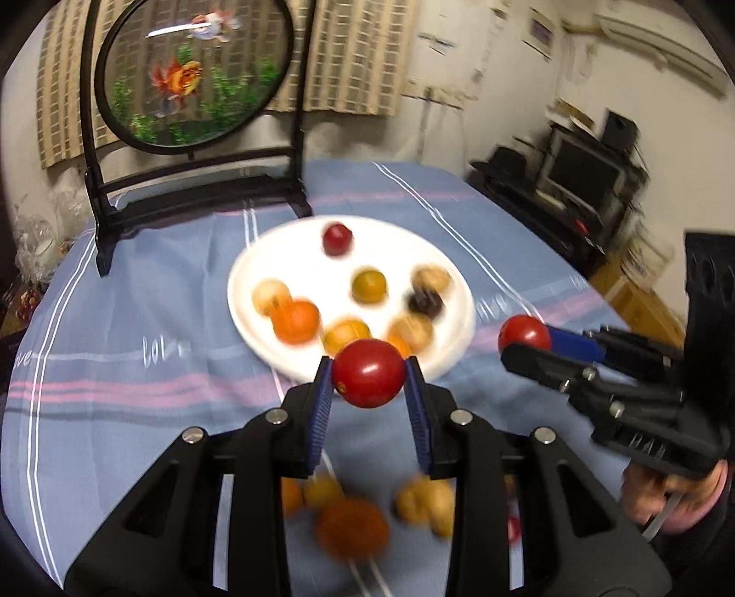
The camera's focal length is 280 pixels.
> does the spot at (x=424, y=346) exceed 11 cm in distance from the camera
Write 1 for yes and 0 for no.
1
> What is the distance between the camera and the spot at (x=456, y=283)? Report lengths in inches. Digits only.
12.5
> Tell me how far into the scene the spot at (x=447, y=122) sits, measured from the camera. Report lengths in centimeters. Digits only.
111.5
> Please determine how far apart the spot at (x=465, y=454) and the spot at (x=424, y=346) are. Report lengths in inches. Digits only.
7.0
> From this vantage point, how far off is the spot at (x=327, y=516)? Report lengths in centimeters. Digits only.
13.0
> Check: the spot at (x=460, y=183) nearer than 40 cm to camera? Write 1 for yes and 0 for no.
0
